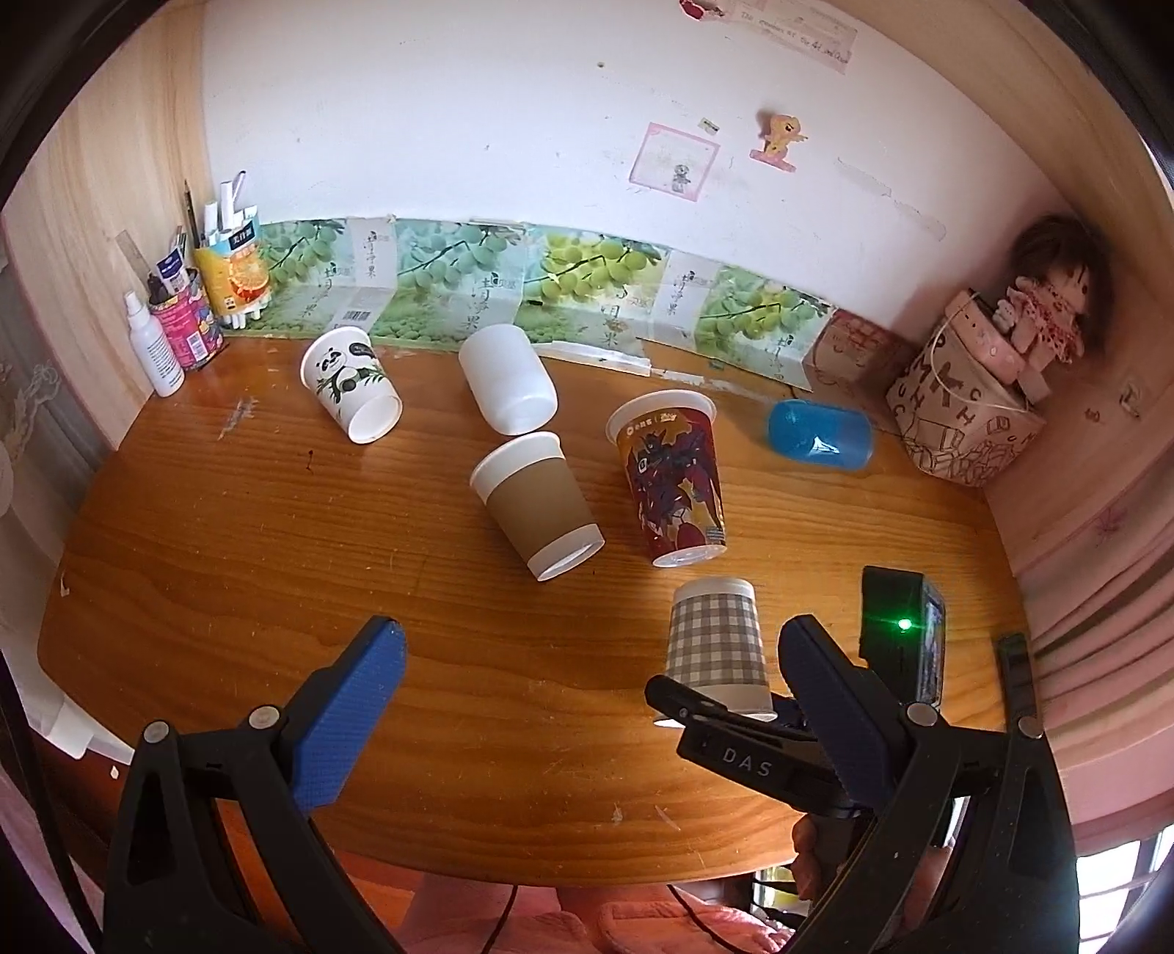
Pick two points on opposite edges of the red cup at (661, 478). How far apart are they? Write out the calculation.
Real size ≈ 6.5 cm
Edges: (628, 482), (718, 474)
Size in the image = sqrt((718 - 628)^2 + (482 - 474)^2) = 90 px
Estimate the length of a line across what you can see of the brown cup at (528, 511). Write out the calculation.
Real size ≈ 5.8 cm
Edges: (500, 528), (577, 484)
Size in the image = sqrt((577 - 500)^2 + (528 - 484)^2) = 89 px
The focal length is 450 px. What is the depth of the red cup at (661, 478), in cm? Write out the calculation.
Depth = focal length * real size / size in the image = 450 * 6.5 / 90 = 32.5 cm
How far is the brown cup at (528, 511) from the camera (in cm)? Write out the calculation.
Depth = focal length * real size / size in the image = 450 * 5.8 / 89 = 29.3 cm
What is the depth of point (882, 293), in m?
0.43
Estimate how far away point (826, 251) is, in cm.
40.2
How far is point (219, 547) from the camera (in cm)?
27.0
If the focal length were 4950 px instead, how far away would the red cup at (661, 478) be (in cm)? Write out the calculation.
Depth = focal length * real size / size in the image = 4950 * 6.5 / 90 = 357.5 cm
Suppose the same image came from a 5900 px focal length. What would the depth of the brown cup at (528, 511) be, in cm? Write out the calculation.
Depth = focal length * real size / size in the image = 5900 * 5.8 / 89 = 384.5 cm
